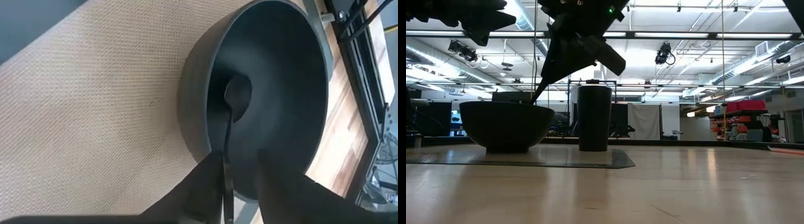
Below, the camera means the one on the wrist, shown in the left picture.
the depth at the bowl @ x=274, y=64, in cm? 24.7
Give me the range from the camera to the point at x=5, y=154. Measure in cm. 15.6
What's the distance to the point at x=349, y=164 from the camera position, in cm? 46.9
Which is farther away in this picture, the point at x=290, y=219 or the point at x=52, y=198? point at x=52, y=198
